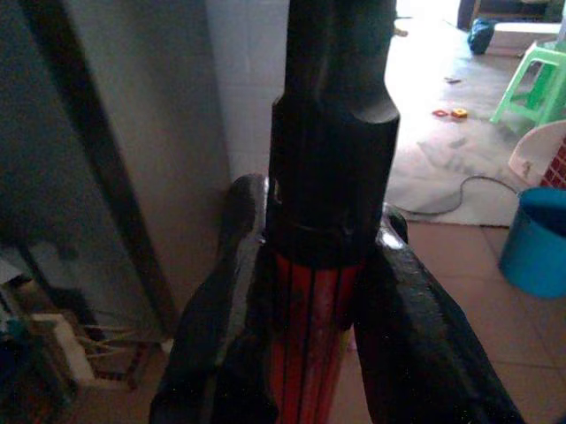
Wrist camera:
Determine whether the red handle at (309, 336) is located at a distance greater than 20 cm from the camera. Reply YES or NO. -> NO.
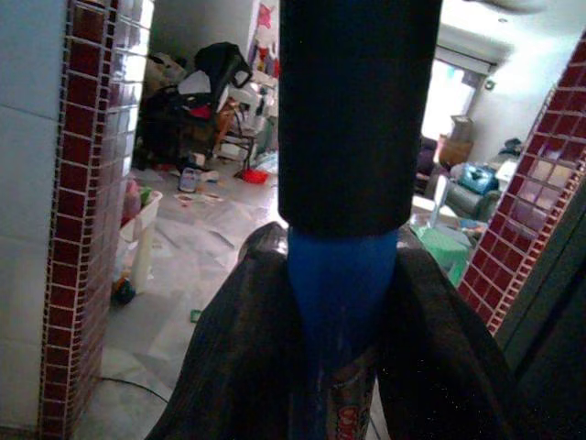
Determine whether the blue handle at (338, 284) is located at a distance greater than 3 cm from the camera. Reply YES or NO. -> YES.
